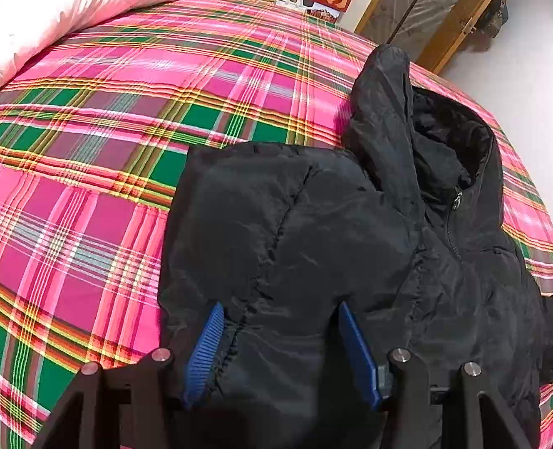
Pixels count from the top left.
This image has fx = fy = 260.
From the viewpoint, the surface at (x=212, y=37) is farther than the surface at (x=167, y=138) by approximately 0.16 meters.
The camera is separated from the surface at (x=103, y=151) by 0.19 meters.
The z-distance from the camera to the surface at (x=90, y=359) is 0.11 meters.
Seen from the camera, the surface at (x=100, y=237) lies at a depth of 0.15 meters.
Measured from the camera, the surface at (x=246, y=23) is 0.48 meters away.
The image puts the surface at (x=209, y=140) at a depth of 0.23 meters.
